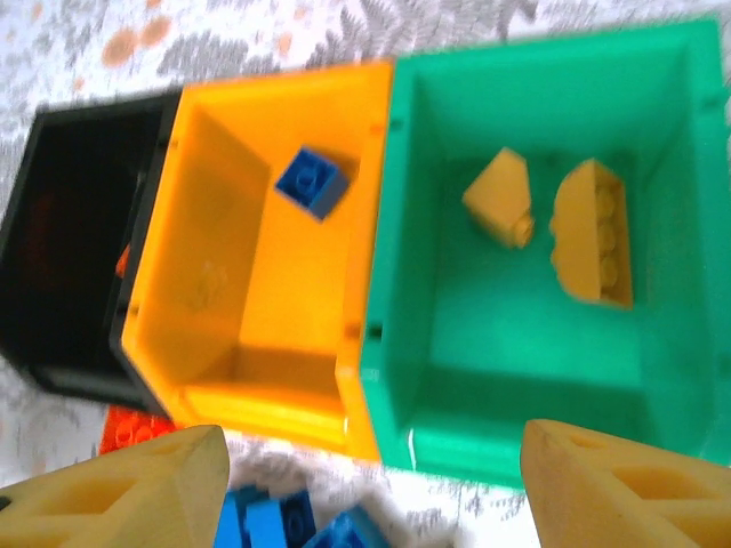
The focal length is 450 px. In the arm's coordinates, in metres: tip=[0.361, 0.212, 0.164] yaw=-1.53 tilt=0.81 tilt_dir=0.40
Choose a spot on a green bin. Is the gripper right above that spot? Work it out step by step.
Green bin: pixel (514, 331)
Going straight down, the gripper lands at: (458, 428)
Gap right in the image: about 0.025 m
Gap up in the image: about 0.044 m
Image right, in the arm's axes = (cos(yaw), sin(yaw)) = (cos(-1.53), sin(-1.53)) = (0.041, -0.999)
Image up, in the arm's axes = (-sin(yaw), cos(yaw)) = (0.999, 0.041)
Move = gap right * image right + gap up * image up = 0.025 * (0.041, -0.999) + 0.044 * (0.999, 0.041) = (0.045, -0.023) m
New position = tip + move = (0.361, 0.212) + (0.045, -0.023) = (0.406, 0.189) m
Length of the move = sqrt(0.045^2 + (-0.023)^2) = 0.051 m
Lined up (within 0.02 m)? 0.051 >= 0.02, so no
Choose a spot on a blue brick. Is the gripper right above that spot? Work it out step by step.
Blue brick: pixel (311, 182)
Going straight down, the gripper lands at: (458, 428)
Gap right in the image: about -0.080 m
Gap up in the image: about 0.139 m
Image right, in the arm's axes = (cos(yaw), sin(yaw)) = (cos(-1.53), sin(-1.53)) = (0.041, -0.999)
Image up, in the arm's axes = (-sin(yaw), cos(yaw)) = (0.999, 0.041)
Move = gap right * image right + gap up * image up = -0.080 * (0.041, -0.999) + 0.139 * (0.999, 0.041) = (0.136, 0.086) m
New position = tip + move = (0.361, 0.212) + (0.136, 0.086) = (0.497, 0.298) m
Length of the move = sqrt(0.136^2 + 0.086^2) = 0.161 m
Lined up (within 0.02 m)? 0.161 >= 0.02, so no
